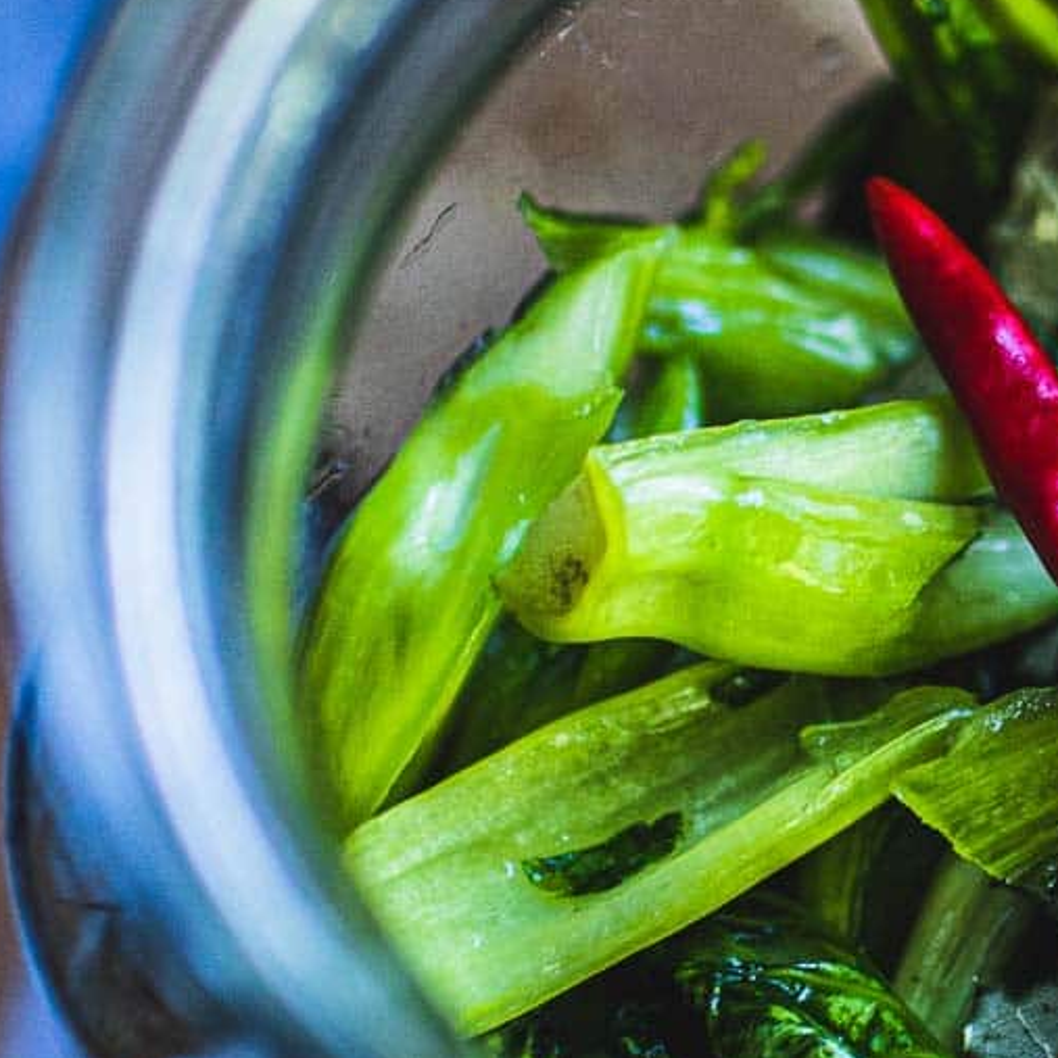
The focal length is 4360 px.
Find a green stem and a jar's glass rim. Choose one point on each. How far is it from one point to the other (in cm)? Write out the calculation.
Green stem: at (622, 829), depth ≈ 27.1 cm
Jar's glass rim: at (303, 67), depth ≈ 26.0 cm
Offset in the image plane ≈ 5.0 cm
Depth offset = 27.1 - 26.0 = 1.1 cm
Straight-line distance = sqrt(offset in the image plane^2 + depth offset^2) = sqrt(5.0^2 + 1.1^2) = 5.1 cm
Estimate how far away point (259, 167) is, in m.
0.259
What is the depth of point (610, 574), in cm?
26.0
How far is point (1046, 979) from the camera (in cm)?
27.0
